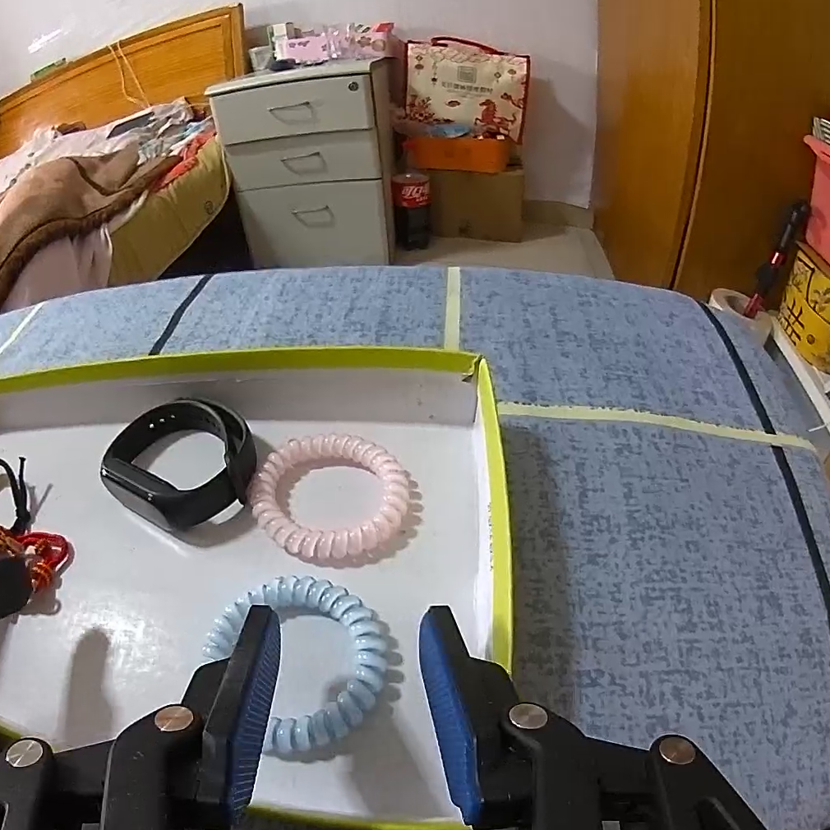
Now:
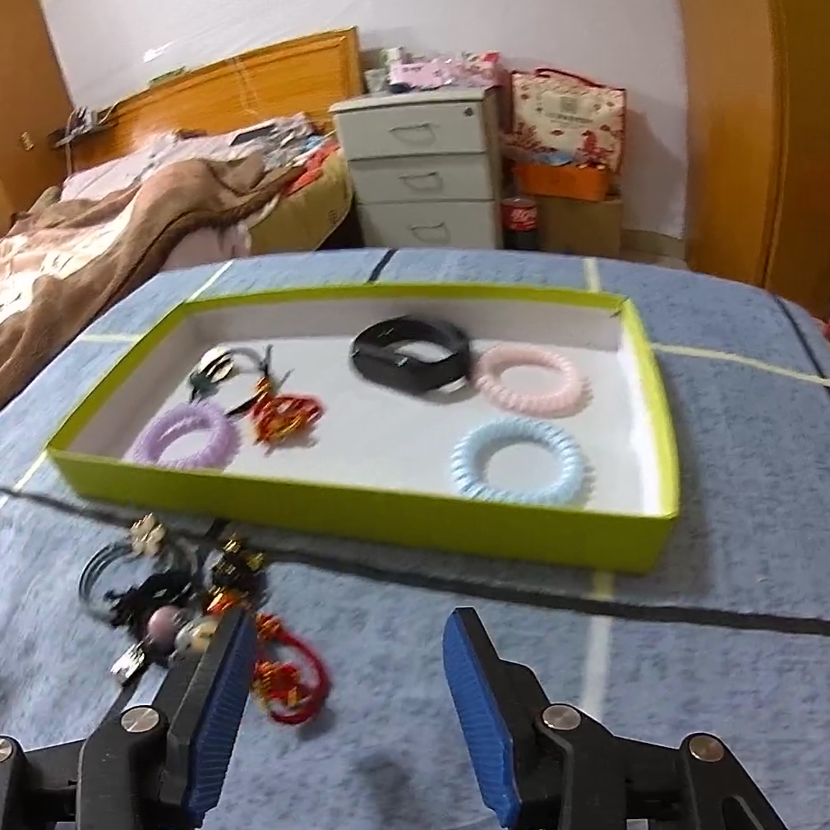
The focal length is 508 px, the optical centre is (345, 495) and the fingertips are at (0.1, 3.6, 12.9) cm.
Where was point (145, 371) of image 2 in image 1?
out of view
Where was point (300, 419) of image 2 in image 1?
[45, 570]
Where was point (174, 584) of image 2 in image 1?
out of view
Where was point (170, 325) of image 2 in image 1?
out of view
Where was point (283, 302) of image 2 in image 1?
[57, 384]
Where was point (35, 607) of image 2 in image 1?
out of view
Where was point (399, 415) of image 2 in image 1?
[155, 564]
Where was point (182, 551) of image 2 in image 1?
out of view
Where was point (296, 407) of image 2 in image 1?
[42, 551]
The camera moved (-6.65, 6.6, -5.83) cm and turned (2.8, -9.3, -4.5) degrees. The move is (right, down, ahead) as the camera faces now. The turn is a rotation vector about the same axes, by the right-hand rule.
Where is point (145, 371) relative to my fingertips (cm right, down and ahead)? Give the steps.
Same point in image 1: out of view, so can't triangulate
Estimated depth: about 28.9 cm
Right of the camera: about -12.4 cm
Down from the camera: about -7.7 cm
Offset = (right, down, depth) - fingertips = (-12.4, -7.7, 28.9) - (0.1, 3.6, 12.9) = (-12.5, -11.3, 16.0) cm
Between the fingers? no
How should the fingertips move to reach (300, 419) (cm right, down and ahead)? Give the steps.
Same point in image 1: (45, 570)
Lens distortion: too large to triangulate
Estimated depth: about 23.6 cm
Right of the camera = (x - centre x) * depth / focal length = (300 - 345) * 23.6 / 508 = -2.1 cm
Down from the camera = (y - centre y) * depth / focal length = (419 - 495) * 23.6 / 508 = -3.5 cm
Offset = (right, down, depth) - fingertips = (-2.1, -3.5, 23.6) - (0.1, 3.6, 12.9) = (-2.2, -7.1, 10.7) cm
Between the fingers? no
